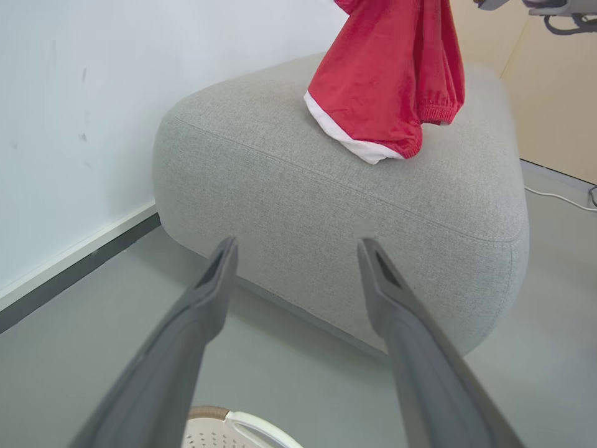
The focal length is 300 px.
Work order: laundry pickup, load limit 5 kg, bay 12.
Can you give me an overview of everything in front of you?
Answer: A large, rounded piece of grey upholstered furniture stands on a smooth grey floor beside a pale wall. A red piece of fabric with a white edge hangs down over its top, and part of another mechanical device shows at the upper right. The rim of a pale container with small holes peeks in at the bottom.
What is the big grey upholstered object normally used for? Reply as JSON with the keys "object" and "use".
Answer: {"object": "grey upholstered seat", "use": "sitting on"}
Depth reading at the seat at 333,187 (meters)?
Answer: Estimated at 0.360m.
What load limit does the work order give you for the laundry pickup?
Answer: The load limit is 5 kg.
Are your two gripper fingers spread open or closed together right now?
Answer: They are spread open, with a wide gap between them.
